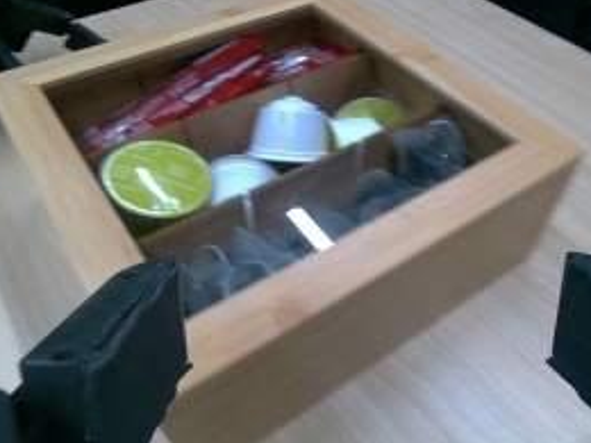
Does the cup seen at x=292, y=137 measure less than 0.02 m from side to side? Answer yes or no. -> no
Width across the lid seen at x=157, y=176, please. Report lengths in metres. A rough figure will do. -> 0.05
